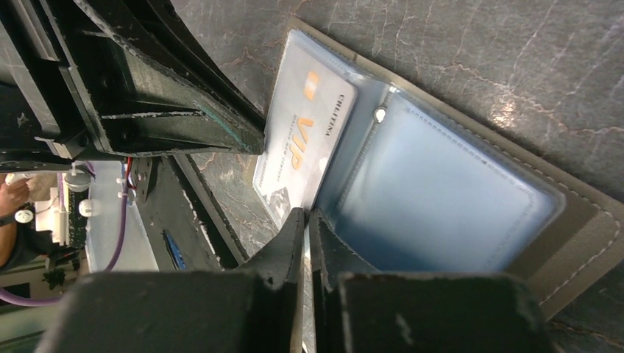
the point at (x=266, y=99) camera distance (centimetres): 19.3
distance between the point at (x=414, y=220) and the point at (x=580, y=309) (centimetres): 4.9
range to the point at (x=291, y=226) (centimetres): 11.4
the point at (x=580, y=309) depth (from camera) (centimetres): 8.5
